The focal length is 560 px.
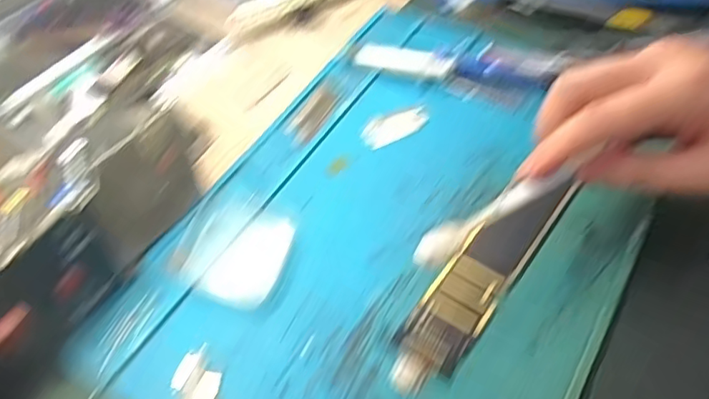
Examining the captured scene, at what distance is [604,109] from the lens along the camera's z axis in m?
0.297

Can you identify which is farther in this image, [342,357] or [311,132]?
[311,132]

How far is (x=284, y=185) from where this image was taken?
380mm

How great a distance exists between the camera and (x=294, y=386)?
0.293 m

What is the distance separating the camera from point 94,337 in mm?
308

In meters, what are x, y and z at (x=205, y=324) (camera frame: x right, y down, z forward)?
(-0.085, 0.071, 0.312)

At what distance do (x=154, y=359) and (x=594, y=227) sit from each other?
269mm

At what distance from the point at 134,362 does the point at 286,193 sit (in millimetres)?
143

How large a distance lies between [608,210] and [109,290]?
11.90 inches

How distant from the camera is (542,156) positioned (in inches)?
12.20

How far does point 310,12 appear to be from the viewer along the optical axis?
19.60 inches

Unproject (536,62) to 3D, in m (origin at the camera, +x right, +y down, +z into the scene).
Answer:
(0.135, -0.103, 0.447)

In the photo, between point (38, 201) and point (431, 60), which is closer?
point (38, 201)

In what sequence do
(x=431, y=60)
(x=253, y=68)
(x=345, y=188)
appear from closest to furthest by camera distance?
(x=345, y=188) → (x=431, y=60) → (x=253, y=68)

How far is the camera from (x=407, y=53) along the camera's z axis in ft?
1.432

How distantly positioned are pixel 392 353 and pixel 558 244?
0.123 m

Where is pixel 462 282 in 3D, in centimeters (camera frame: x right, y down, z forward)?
(6.1, 4.8, 33.4)

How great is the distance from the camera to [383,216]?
37.0 centimetres

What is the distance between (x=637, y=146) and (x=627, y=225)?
0.065m

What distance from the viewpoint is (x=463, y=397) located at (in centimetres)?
29.2

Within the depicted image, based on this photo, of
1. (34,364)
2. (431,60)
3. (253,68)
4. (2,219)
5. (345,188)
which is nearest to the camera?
(2,219)

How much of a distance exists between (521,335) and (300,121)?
21.2 centimetres

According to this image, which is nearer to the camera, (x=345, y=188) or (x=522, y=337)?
(x=522, y=337)
